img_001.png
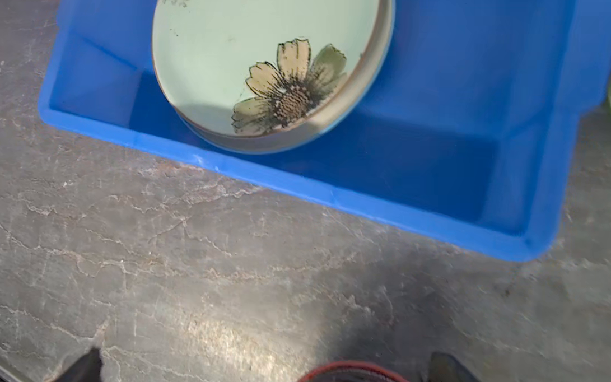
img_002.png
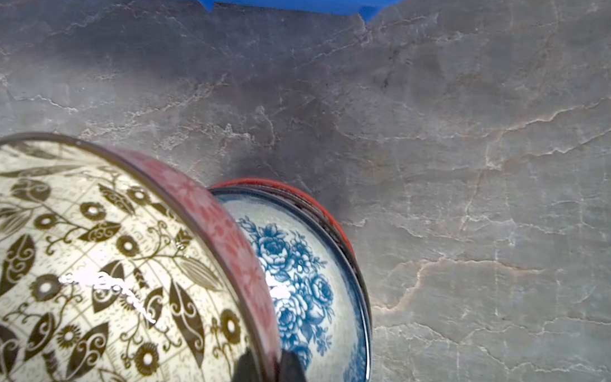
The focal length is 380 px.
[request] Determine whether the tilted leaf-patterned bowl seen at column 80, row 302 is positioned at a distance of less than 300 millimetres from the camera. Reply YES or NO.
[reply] YES
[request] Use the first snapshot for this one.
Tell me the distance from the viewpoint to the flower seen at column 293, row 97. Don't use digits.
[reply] two hundred ninety-two millimetres
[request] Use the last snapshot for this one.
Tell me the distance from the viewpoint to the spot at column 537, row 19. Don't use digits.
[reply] two hundred forty-seven millimetres
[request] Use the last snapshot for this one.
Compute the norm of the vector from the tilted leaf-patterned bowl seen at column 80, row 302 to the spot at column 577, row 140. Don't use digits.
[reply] two hundred ninety-six millimetres
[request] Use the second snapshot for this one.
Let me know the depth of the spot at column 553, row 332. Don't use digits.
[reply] two hundred eighty-six millimetres
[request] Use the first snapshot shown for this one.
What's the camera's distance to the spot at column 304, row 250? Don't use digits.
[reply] three hundred twenty-six millimetres
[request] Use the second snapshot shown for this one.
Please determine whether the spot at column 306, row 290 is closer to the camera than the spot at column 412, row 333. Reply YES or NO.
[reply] YES
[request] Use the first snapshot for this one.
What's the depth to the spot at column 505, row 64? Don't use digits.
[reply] two hundred ninety-five millimetres
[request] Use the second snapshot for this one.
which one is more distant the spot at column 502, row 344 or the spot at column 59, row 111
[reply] the spot at column 502, row 344
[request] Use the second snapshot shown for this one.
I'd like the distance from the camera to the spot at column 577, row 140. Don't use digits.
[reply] two hundred sixty-two millimetres
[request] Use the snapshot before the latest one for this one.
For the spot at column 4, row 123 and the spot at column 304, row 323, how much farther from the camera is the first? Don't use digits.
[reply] one hundred one millimetres
